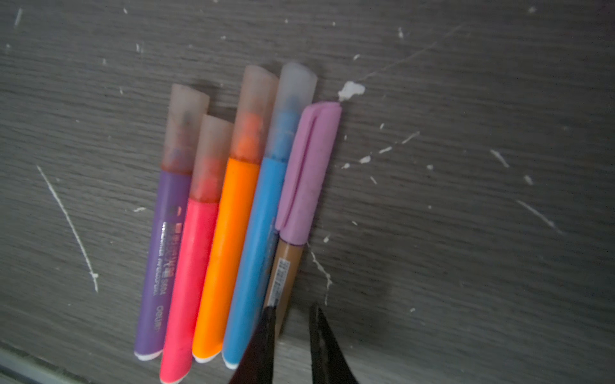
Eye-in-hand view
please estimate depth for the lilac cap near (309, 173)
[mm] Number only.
89
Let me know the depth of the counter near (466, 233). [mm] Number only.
91
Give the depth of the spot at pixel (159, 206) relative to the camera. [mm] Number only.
100
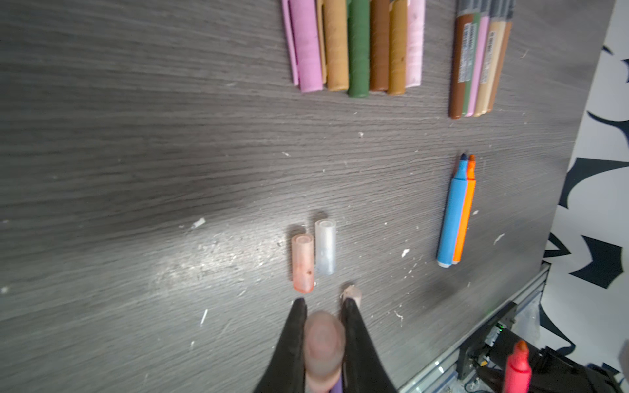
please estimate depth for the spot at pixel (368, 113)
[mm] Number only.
165
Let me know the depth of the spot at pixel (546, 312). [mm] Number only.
589
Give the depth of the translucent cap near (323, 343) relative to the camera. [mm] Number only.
68
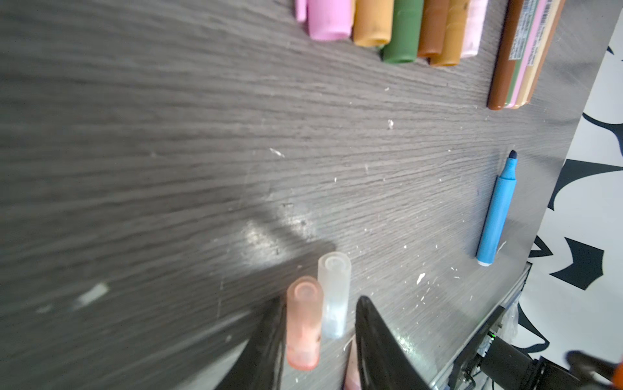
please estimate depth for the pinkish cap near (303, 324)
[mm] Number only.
90
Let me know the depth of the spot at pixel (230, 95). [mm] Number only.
63
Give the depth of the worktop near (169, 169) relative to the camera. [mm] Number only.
60
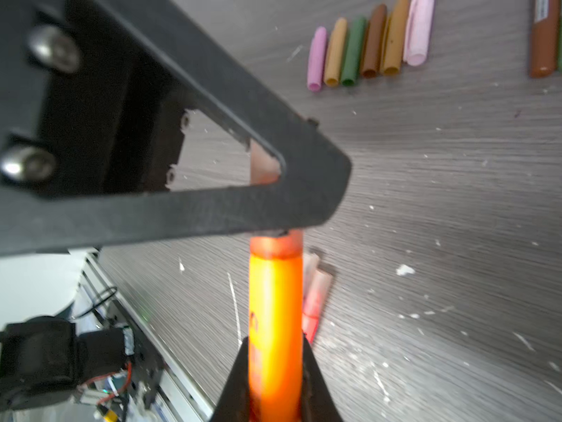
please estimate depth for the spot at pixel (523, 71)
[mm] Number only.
152
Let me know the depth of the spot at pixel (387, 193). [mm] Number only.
186
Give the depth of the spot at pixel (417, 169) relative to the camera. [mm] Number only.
176
